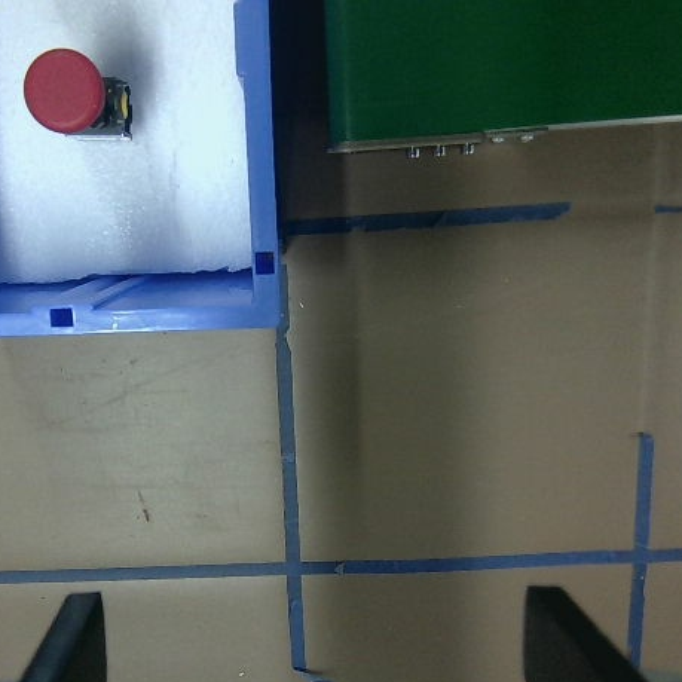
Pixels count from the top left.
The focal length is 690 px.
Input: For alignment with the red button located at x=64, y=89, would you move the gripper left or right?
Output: Left
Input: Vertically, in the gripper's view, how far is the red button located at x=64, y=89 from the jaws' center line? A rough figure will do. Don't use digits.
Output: Up one hundred sixty-five millimetres
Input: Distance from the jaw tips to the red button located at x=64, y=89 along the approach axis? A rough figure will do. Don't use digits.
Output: One hundred eighty-four millimetres
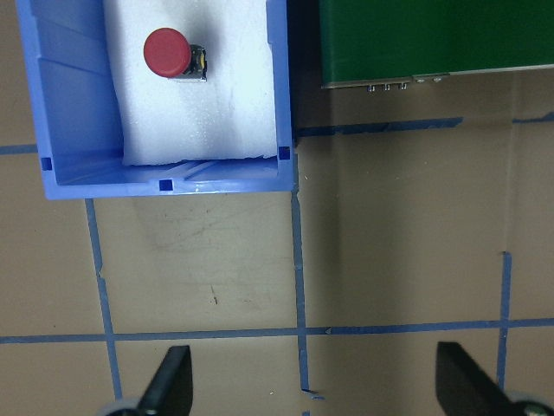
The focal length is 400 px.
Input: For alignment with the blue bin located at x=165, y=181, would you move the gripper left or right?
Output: Left
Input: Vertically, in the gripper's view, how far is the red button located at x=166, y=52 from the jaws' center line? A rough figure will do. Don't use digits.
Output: Up one hundred sixty-five millimetres
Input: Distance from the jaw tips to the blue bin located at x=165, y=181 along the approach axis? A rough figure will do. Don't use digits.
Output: One hundred sixty-four millimetres
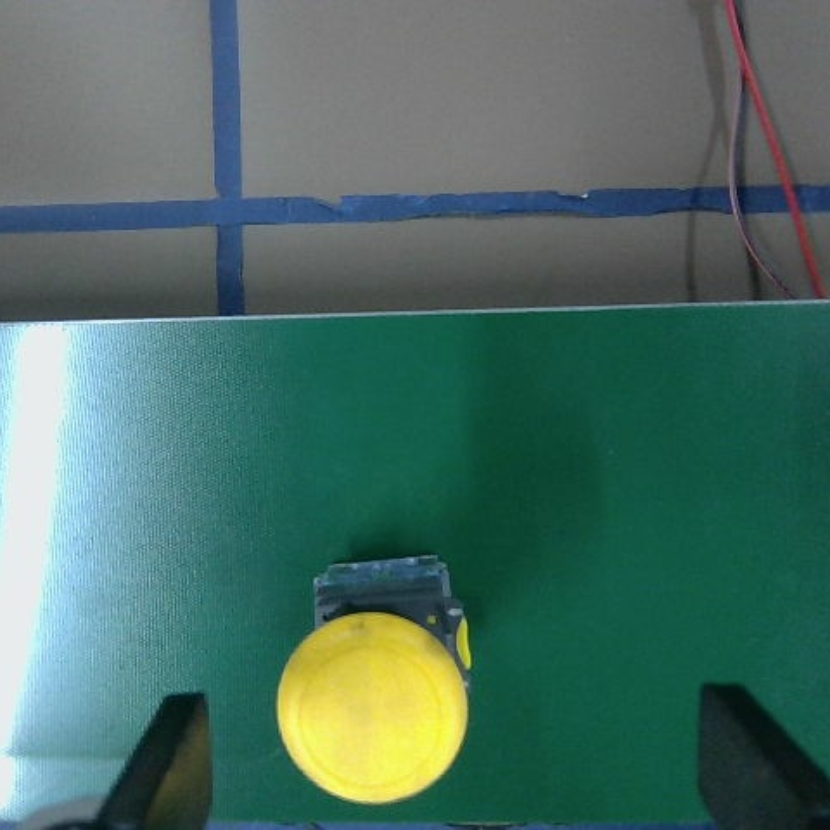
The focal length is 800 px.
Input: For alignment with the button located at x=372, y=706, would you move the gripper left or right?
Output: Left
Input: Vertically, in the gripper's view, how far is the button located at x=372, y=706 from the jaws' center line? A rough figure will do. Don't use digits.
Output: Down five millimetres
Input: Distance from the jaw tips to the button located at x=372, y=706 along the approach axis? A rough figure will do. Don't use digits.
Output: Ten millimetres
